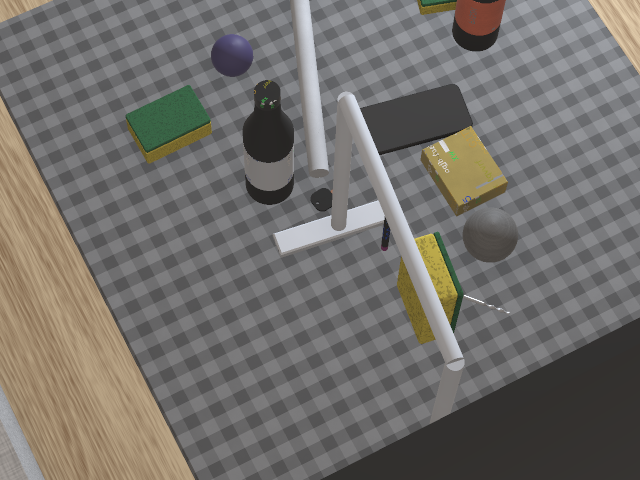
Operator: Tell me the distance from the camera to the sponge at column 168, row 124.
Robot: About 6.6 feet from the camera.
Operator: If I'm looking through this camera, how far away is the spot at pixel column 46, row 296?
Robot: About 9.1 feet from the camera.
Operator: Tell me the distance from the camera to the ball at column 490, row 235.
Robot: Its depth is about 6.3 feet.
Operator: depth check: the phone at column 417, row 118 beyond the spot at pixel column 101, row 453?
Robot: Nope
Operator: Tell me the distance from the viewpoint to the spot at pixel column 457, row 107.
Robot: Roughly 6.8 feet.
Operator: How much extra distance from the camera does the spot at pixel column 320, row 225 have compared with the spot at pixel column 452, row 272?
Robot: by 1.2 feet
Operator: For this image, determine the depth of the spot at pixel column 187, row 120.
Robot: Maybe 6.6 feet.
